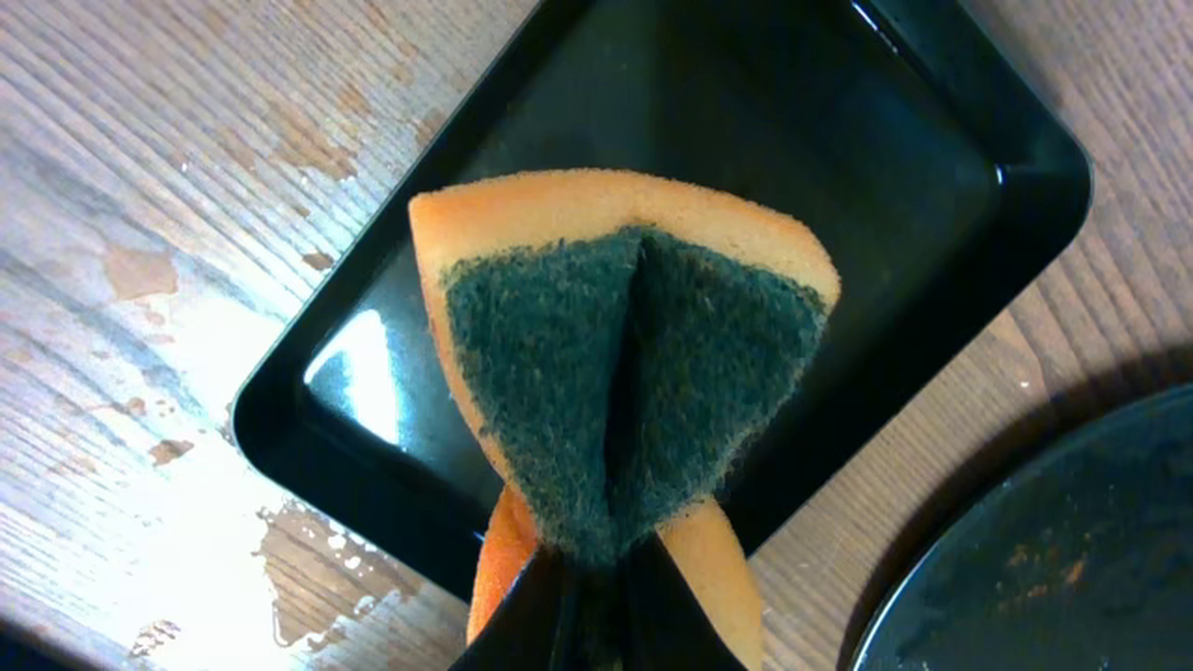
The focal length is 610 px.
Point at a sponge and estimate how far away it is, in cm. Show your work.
Position in the image: (630, 295)
Edges: (577, 561), (636, 176)
Size in pixels = √((636 - 577)² + (561 - 176)²) = 389 px
Actual size ≈ 5.0 cm
Distance from the camera = focal length · actual size / size in pixels = 610 · 5.0 / 389 = 7.8 cm
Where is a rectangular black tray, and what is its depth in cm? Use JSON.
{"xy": [847, 110], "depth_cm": 23.0}
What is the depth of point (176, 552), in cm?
26.6
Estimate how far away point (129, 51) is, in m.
0.209
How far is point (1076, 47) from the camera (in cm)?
23.2
